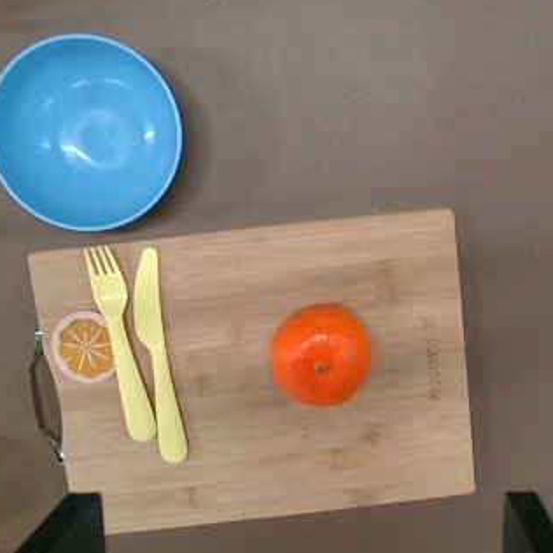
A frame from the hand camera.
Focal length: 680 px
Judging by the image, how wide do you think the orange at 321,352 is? 2.8 inches
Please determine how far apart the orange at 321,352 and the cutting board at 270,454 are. 4.9 inches
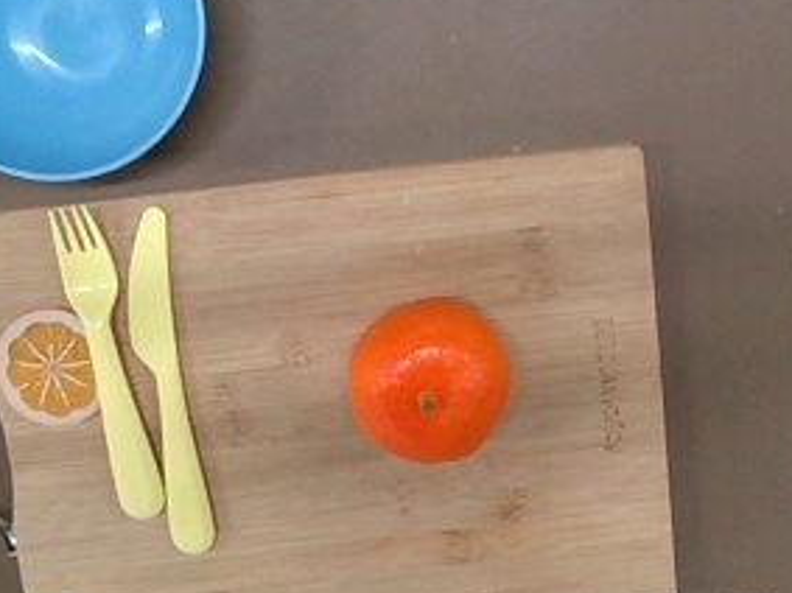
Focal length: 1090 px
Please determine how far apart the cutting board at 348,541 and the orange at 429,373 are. 5.0 inches
